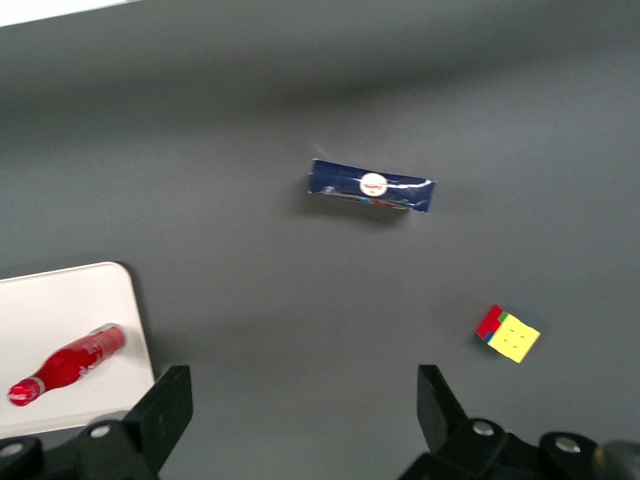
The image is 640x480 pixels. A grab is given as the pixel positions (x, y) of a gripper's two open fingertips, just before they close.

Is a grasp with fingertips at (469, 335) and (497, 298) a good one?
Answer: No

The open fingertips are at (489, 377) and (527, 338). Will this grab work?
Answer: No

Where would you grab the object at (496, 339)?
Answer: [[495, 355], [515, 308]]

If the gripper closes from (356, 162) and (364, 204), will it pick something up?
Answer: Yes

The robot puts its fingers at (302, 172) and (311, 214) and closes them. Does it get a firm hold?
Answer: No

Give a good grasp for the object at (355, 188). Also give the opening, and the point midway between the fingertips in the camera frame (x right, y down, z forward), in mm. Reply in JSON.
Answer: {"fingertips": [[366, 206], [373, 164]], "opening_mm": 55, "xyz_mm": [60, -72, 507]}

